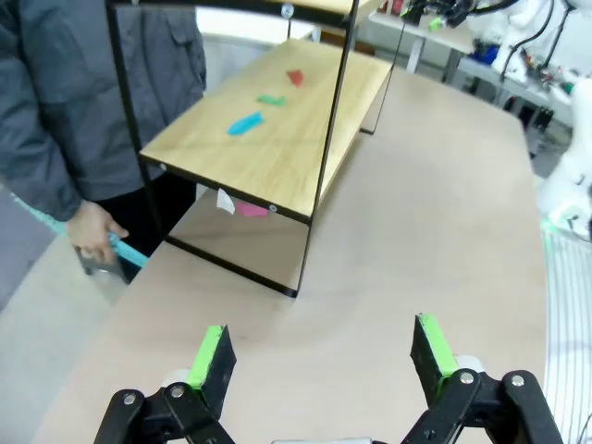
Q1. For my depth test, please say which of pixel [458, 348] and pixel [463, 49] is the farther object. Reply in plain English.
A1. I think pixel [463, 49].

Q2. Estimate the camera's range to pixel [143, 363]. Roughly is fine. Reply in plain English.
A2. Around 34 cm.

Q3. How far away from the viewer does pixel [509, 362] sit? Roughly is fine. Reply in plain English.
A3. Depth: 38 cm.

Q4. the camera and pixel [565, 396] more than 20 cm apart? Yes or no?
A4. yes

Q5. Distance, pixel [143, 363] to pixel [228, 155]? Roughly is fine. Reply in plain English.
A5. Estimated: 26 cm.

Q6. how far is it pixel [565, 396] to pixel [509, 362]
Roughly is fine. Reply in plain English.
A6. Somewhere around 31 cm.

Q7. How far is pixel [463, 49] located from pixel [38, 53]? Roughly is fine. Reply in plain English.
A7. My estimate is 188 cm.

